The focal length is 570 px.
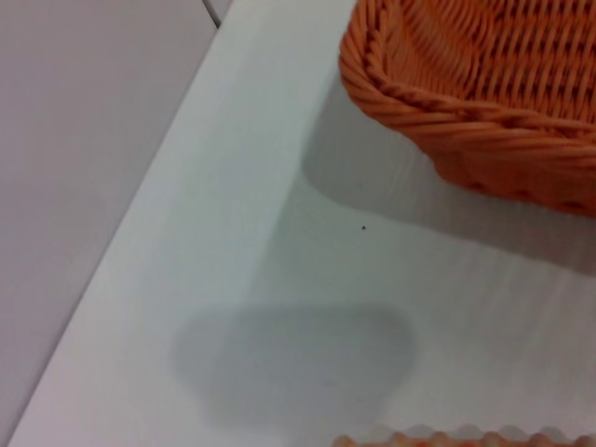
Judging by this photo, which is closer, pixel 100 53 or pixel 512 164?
pixel 512 164

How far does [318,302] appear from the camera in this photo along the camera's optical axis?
261 millimetres

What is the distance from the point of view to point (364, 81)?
0.601 feet

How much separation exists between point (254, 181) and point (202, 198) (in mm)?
29

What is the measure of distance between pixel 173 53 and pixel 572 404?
0.250 metres

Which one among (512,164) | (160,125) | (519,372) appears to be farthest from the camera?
(160,125)

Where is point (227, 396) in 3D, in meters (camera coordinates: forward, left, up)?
(0.257, 0.029, -0.077)

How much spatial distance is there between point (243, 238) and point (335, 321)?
6.3 cm

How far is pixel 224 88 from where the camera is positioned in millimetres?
318

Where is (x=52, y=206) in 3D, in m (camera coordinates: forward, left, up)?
(0.260, 0.109, 0.009)

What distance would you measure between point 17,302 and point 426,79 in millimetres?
207

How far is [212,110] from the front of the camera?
1.033ft

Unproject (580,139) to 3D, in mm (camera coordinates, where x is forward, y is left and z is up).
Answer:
(161, -81, 24)

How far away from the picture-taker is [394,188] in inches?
10.67

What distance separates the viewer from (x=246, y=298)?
27.1 centimetres

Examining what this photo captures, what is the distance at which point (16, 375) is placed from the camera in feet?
0.895

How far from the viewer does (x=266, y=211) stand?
0.933 feet

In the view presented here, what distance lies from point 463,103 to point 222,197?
0.152 metres

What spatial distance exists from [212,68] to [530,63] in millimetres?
167

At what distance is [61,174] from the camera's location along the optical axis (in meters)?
0.259

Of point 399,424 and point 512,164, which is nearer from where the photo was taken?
point 512,164

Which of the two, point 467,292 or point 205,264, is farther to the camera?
point 205,264

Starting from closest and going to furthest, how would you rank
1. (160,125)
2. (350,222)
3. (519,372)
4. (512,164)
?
1. (512,164)
2. (519,372)
3. (350,222)
4. (160,125)
